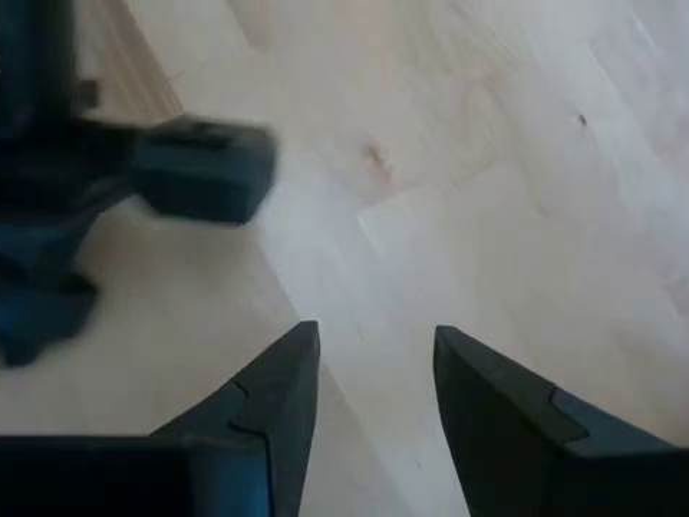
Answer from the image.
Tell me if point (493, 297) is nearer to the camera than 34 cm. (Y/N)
Y.
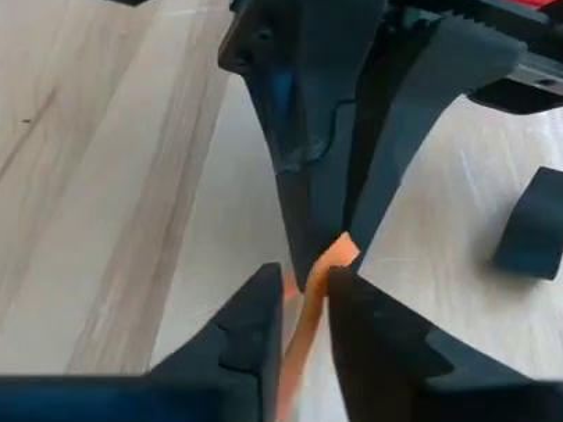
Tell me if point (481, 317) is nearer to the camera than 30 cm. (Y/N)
Y.
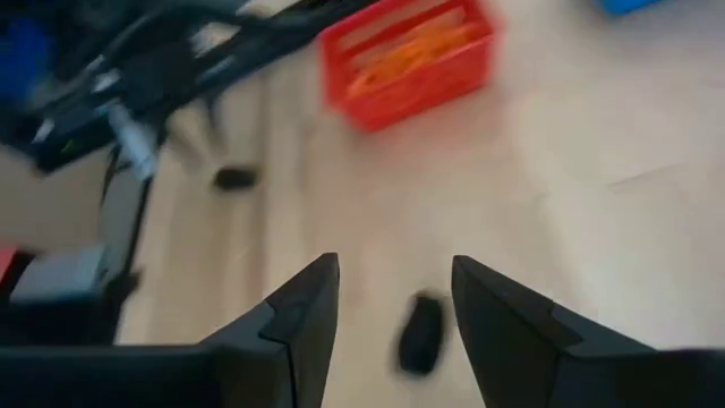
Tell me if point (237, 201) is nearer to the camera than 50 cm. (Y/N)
Y.
